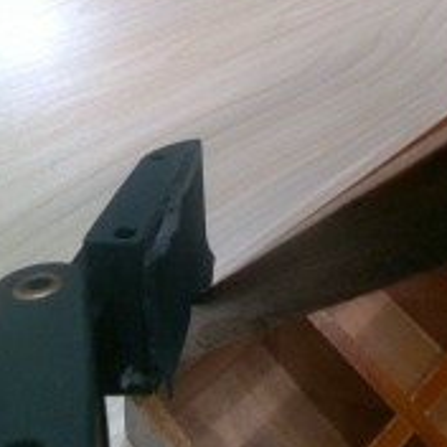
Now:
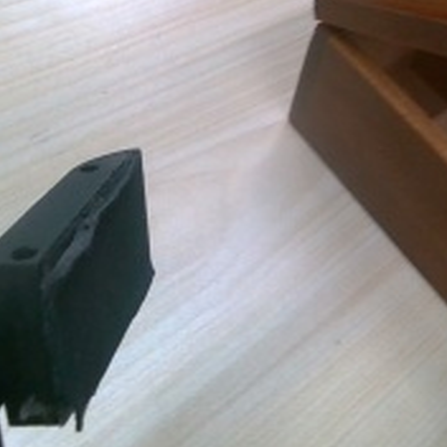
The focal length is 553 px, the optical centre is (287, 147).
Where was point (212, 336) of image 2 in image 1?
out of view
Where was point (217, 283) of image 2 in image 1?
out of view
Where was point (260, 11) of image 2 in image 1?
hidden
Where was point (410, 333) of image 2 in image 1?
out of view
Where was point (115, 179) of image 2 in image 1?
on the gripper
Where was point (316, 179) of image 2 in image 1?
out of view
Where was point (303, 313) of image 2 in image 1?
out of view
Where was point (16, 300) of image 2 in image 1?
on the gripper
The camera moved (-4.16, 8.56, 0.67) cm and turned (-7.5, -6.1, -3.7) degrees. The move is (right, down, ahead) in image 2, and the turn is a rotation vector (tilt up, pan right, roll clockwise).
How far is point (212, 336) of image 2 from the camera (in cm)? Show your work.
Match in image 1: out of view, so can't triangulate
Estimated depth ≈ 16.9 cm
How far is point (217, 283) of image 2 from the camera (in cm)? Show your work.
Match in image 1: out of view, so can't triangulate
Estimated depth ≈ 17.8 cm
